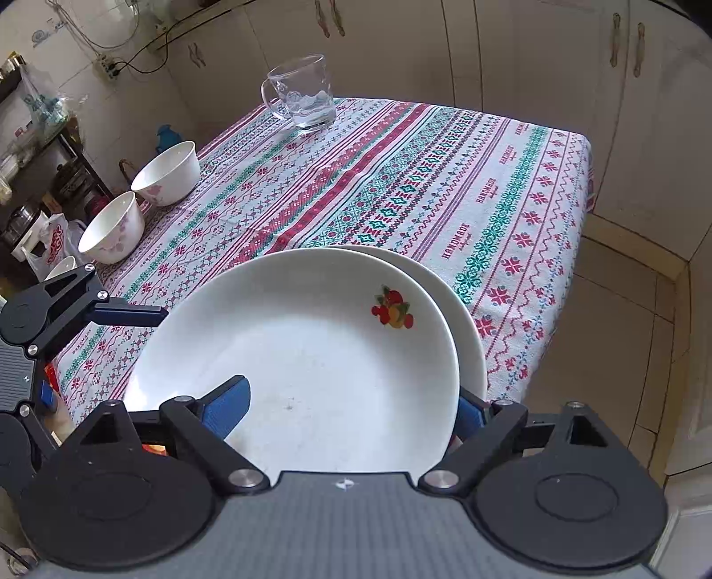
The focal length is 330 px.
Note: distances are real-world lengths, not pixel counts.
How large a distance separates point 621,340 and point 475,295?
78.3 cm

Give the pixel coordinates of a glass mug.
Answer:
(305, 91)

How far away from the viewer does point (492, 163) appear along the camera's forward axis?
0.288 meters

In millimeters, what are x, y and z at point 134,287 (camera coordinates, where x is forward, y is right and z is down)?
(333, -247, -23)

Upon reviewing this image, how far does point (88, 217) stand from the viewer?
1.261 metres

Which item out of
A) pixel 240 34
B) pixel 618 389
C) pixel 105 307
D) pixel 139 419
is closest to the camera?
pixel 139 419

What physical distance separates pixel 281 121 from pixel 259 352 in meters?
0.440

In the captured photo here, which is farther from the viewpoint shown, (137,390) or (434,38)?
(434,38)

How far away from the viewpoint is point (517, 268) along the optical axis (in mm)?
216

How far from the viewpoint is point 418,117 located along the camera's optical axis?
0.371 m

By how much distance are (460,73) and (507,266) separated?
79.6cm

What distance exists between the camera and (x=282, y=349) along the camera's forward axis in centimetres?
18.1

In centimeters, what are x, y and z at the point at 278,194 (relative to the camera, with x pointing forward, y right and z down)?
(34.6, -7.2, -12.3)

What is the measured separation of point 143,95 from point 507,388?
2.044 m

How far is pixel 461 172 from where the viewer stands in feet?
0.952

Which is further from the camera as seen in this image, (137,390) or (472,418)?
(137,390)

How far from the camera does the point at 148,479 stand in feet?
0.165

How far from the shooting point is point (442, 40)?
2.101 feet
